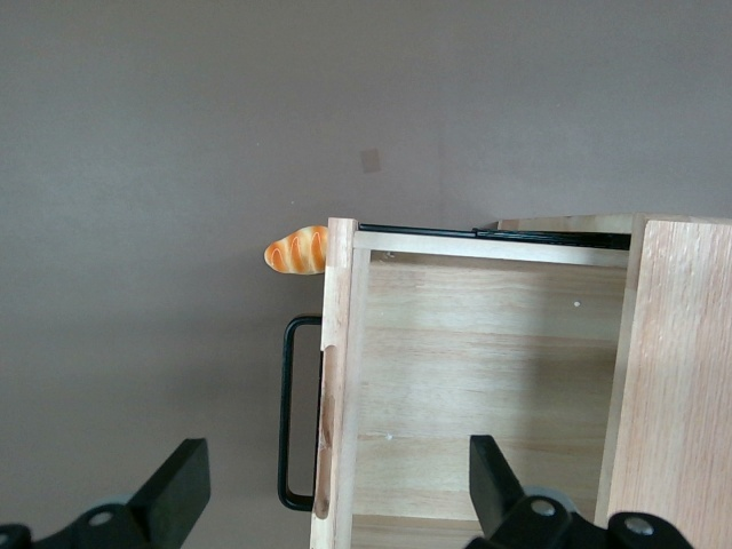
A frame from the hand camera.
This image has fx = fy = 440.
Are the camera and point (104, 195) separated by more than 30 cm?
(A) Yes (B) No
-> (A) Yes
Range to point (110, 158)?
(A) 59.2 cm (B) 28.8 cm (C) 121.5 cm
-> (A) 59.2 cm
Tell me the distance from the viewpoint to point (45, 192).
(A) 59.5 cm (B) 129.3 cm
-> (A) 59.5 cm
Work out how far point (553, 243) is from the camera's viewpoint.
(A) 34.8 cm (B) 15.7 cm (C) 10.5 cm (D) 23.4 cm
-> (A) 34.8 cm
Is point (593, 293) further away from the camera than point (151, 284)?
(A) No (B) Yes
-> (A) No
Estimate how far from the lens point (686, 159) is.
(A) 60.2 cm (B) 124.8 cm (C) 29.0 cm
-> (A) 60.2 cm
How far are point (553, 243) and point (593, 293) from each other?
(A) 9.2 cm (B) 4.5 cm
-> (A) 9.2 cm
Calculate the distance from point (686, 159) to point (104, 195).
(A) 79.4 cm (B) 328.7 cm (C) 161.5 cm
-> (A) 79.4 cm
